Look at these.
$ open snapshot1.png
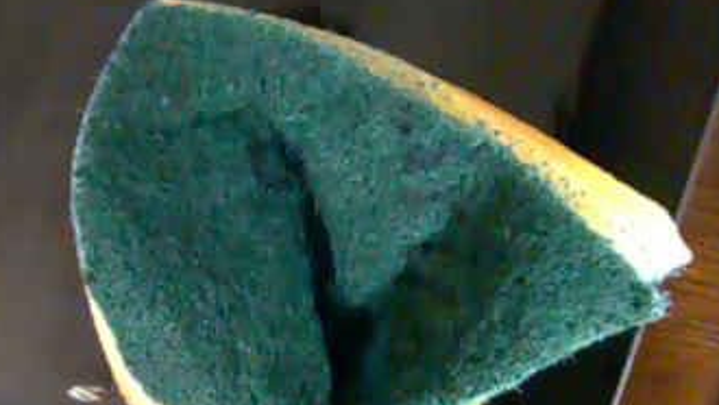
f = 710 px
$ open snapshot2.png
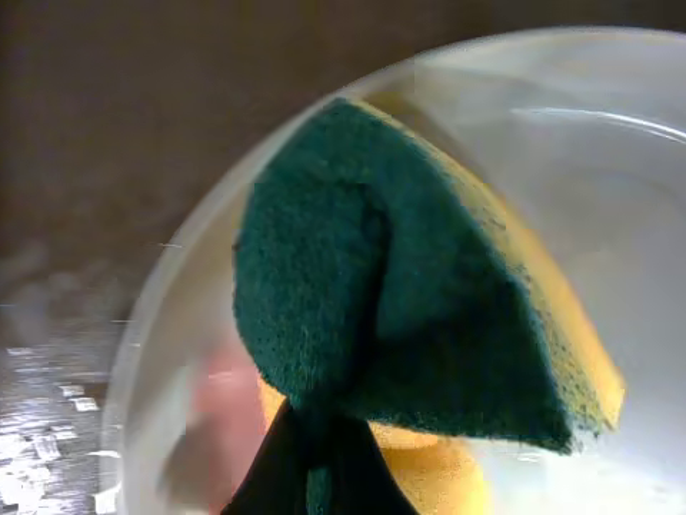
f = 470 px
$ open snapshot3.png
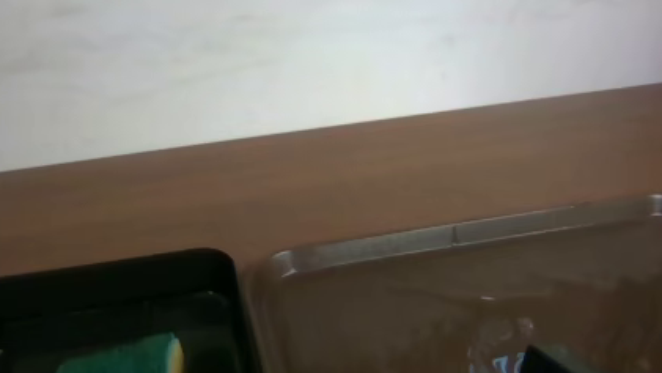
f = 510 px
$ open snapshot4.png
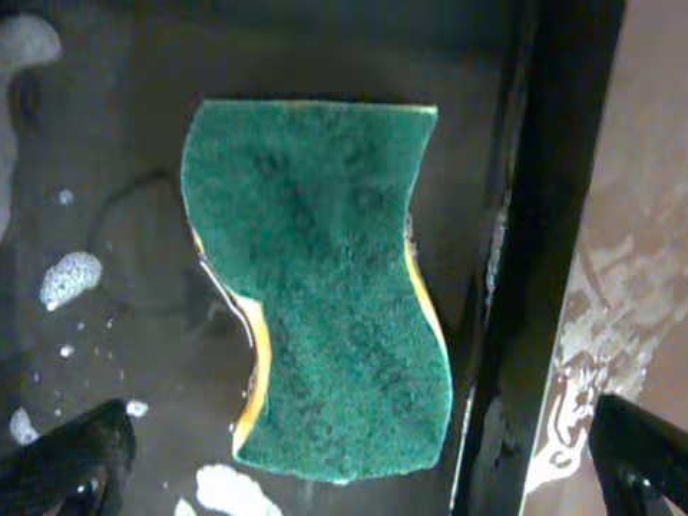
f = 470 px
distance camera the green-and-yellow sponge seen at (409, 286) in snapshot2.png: About 8.0 cm.
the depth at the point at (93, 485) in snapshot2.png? About 12.5 cm.
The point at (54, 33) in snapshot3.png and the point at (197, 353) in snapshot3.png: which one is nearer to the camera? The point at (197, 353) in snapshot3.png.
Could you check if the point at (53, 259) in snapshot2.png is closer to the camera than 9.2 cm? No.
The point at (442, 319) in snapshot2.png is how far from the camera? About 7.9 cm.
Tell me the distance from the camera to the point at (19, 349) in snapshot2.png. About 12.2 cm.
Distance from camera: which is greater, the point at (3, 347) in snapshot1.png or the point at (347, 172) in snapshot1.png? The point at (3, 347) in snapshot1.png.
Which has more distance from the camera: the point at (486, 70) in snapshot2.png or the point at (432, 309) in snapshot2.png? The point at (486, 70) in snapshot2.png.
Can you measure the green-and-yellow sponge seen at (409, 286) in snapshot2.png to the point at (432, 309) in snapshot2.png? About 0.5 cm.
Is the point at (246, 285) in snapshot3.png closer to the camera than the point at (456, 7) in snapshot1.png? No.
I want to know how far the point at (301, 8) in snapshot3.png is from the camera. About 59.2 cm.
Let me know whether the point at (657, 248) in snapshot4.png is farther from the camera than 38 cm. No.
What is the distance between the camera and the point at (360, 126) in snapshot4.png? About 12.6 cm.
